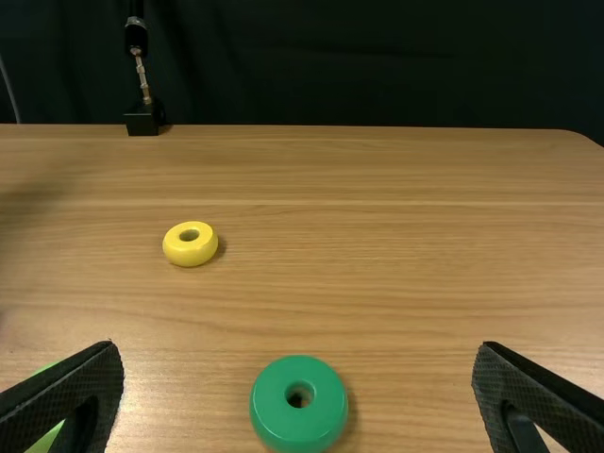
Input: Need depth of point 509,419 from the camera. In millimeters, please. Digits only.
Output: 81
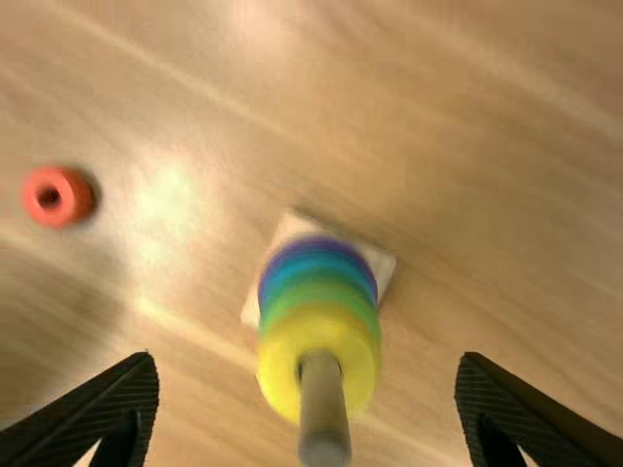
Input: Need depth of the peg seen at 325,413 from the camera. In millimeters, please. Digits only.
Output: 109
